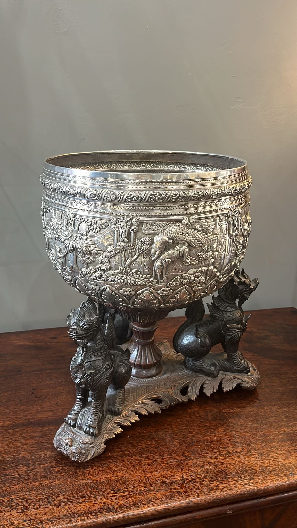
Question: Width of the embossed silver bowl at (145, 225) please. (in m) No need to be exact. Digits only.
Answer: 0.25

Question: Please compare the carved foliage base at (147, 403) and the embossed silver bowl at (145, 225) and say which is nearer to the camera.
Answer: embossed silver bowl

